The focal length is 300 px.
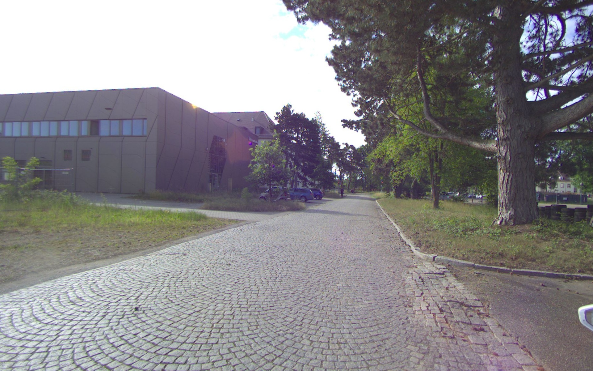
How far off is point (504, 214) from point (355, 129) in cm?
2954

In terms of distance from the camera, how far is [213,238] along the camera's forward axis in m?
8.16

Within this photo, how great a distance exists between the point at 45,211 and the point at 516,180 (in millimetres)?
17273

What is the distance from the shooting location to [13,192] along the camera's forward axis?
610 inches

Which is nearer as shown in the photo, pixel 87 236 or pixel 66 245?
pixel 66 245

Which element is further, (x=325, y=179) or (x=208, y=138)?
(x=325, y=179)

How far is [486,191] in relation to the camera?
76.0 ft

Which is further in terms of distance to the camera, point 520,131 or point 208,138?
point 208,138

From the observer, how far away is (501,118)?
9.10 metres

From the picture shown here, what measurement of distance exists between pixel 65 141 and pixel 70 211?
25.1 metres

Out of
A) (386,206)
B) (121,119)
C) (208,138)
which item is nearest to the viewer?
(386,206)

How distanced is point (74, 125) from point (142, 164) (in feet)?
37.3

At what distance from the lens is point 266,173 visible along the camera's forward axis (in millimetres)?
22717

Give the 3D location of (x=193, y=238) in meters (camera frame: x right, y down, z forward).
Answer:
(-2.78, 1.29, 8.00)

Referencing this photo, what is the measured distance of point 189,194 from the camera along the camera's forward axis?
2365 centimetres

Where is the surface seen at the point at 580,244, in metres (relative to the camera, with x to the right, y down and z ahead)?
(6.30, 1.22, 6.81)

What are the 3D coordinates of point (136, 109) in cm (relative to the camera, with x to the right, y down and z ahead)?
(-1566, -725, 2938)

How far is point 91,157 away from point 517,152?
34.7m

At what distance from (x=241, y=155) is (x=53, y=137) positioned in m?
23.7

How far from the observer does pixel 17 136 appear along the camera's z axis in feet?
107

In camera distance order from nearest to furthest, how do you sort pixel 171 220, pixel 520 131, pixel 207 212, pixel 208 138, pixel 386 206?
1. pixel 520 131
2. pixel 171 220
3. pixel 207 212
4. pixel 386 206
5. pixel 208 138

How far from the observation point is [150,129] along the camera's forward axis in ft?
95.5

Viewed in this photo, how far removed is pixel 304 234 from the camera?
9.31m
